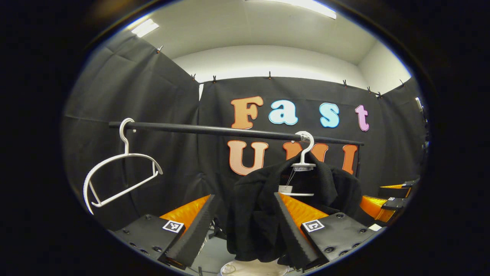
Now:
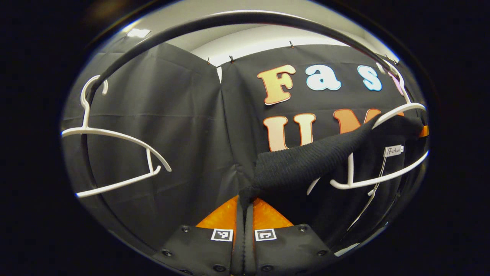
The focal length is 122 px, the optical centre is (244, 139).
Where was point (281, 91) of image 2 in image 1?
[247, 120]
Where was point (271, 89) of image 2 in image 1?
[239, 117]
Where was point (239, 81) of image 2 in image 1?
[215, 103]
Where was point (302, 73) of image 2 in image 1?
[268, 106]
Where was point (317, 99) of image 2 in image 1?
[273, 131]
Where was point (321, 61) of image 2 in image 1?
[288, 96]
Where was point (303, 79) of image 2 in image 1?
[267, 112]
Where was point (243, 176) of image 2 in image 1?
[206, 183]
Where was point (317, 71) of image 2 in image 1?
[281, 106]
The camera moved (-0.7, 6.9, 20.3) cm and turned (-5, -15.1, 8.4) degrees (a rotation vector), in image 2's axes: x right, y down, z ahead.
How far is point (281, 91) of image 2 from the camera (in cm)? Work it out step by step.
Same point in image 1: (247, 120)
Lens distortion: too large to triangulate
Depth by eye ≈ 68.5 cm
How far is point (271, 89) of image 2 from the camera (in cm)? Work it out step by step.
Same point in image 1: (239, 117)
Lens distortion: too large to triangulate
Depth by eye ≈ 71.6 cm
